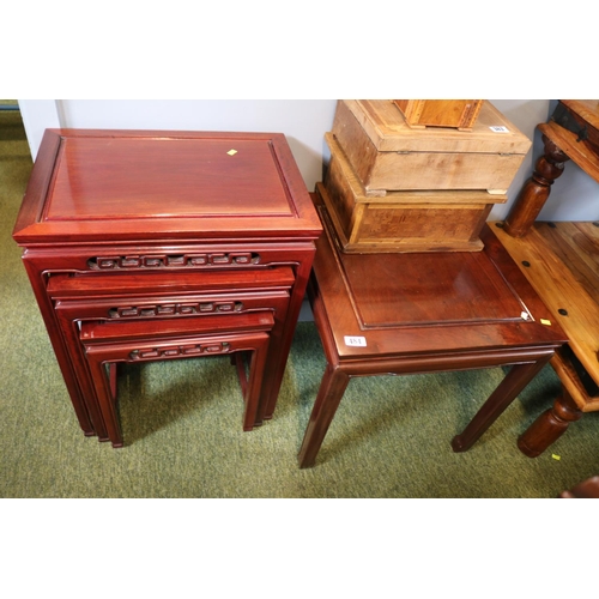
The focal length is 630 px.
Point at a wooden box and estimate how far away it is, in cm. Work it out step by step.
Pixel: (428, 150)
Endpoints: (337, 138), (521, 162)
Span in the image = sqrt((521 - 337)**2 + (162 - 138)**2) = 186 px
Actual span ~ 36.0 cm
Distance from the camera = focal length * actual span / span in the image = 630 * 36.0 / 186 = 121.9 cm
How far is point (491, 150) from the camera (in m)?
1.218
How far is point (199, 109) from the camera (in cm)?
130.1
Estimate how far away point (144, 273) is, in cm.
110.6
